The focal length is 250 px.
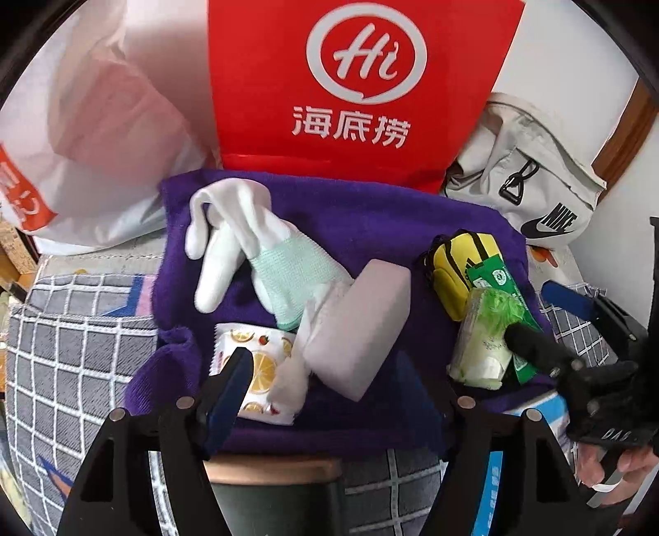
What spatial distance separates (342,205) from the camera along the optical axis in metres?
0.23

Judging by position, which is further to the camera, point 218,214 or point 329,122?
point 329,122

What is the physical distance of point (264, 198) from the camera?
0.484 feet

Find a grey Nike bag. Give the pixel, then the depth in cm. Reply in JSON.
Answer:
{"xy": [531, 182], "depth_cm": 20.6}

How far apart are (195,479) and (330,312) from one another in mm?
111

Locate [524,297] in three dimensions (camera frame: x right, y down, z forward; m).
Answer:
(0.206, 0.012, 0.203)

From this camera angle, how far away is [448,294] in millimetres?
195

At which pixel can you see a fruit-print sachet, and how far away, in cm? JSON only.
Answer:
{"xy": [265, 374], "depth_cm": 15.9}

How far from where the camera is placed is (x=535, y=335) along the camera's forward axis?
3.83 inches

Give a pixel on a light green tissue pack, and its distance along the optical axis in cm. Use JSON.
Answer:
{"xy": [486, 342], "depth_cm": 15.9}

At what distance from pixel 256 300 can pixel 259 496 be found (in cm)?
13.2

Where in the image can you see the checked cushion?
[74, 342]

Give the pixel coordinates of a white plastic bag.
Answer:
[82,136]

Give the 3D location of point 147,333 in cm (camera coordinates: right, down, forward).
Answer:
(-13.9, 3.7, 16.0)

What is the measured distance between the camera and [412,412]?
0.09 metres

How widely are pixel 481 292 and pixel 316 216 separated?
15.6cm

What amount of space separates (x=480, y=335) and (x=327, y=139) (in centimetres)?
19.5

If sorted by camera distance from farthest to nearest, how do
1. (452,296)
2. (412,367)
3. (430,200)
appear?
(430,200) → (452,296) → (412,367)

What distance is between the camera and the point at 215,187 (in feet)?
0.39

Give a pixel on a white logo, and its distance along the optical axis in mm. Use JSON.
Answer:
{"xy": [358, 91], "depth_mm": 145}

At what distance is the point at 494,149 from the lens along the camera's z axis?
20.2cm

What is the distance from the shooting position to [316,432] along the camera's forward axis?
0.14m
